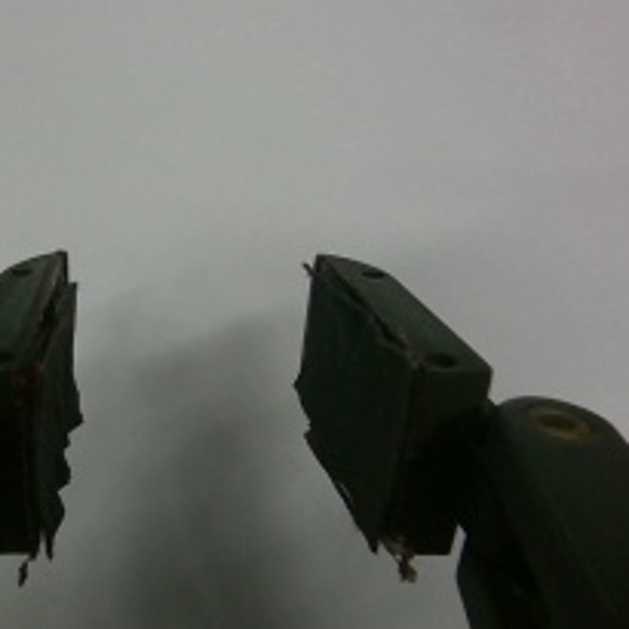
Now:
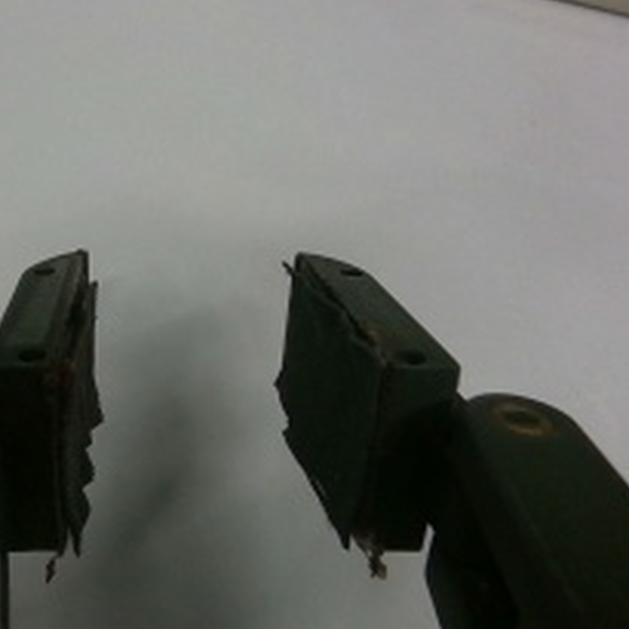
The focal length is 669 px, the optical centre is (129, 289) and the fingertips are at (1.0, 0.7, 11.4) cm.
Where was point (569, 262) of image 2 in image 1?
out of view
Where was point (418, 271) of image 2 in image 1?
[521, 288]
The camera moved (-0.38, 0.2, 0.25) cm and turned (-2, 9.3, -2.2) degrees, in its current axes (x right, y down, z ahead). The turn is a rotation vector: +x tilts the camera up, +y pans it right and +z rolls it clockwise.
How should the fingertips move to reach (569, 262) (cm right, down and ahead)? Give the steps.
In image 1: out of view, so can't triangulate
Depth ≈ 14.4 cm
Right of the camera = (x - centre x) × depth / focal length = (569 - 129) × 14.4 / 669 = 9.5 cm
Down from the camera = (y - centre y) × depth / focal length = (262 - 289) × 14.4 / 669 = -0.6 cm
Offset = (right, down, depth) - fingertips = (9.5, -0.6, 14.4) - (1.0, 0.7, 11.4) = (8.5, -1.3, 3.0) cm
Between the fingers? no
